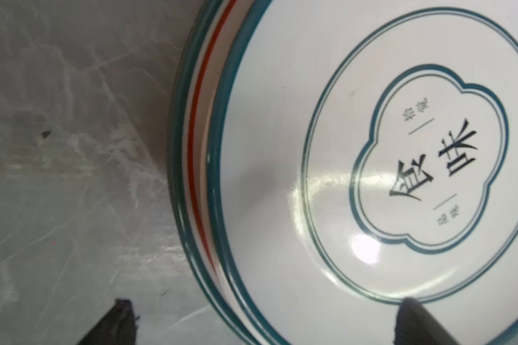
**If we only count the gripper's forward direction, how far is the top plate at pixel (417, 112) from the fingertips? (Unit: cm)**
About 6.2 cm, forward only.

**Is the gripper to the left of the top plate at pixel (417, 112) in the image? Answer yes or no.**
Yes.

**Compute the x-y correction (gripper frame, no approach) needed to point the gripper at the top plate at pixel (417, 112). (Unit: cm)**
Go 5.8 cm right and 2.9 cm up.

